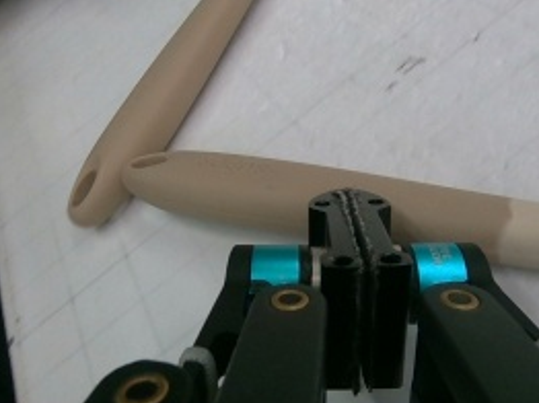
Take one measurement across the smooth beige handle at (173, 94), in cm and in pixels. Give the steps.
Actual span ≈ 2.0 cm
Edge pixels: (144, 75), (190, 106)
Span in the image = √((190 - 144)² + (106 - 75)²) = 55 px
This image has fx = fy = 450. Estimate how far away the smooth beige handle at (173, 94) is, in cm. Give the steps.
Depth = focal length × actual span / span in the image = 450 × 2.0 / 55 = 16.4 cm
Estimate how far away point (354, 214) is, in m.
0.09
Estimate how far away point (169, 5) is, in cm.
21.9
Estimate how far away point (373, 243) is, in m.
0.08
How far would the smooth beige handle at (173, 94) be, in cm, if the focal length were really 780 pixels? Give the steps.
Depth = focal length × actual span / span in the image = 780 × 2.0 / 55 = 28.4 cm
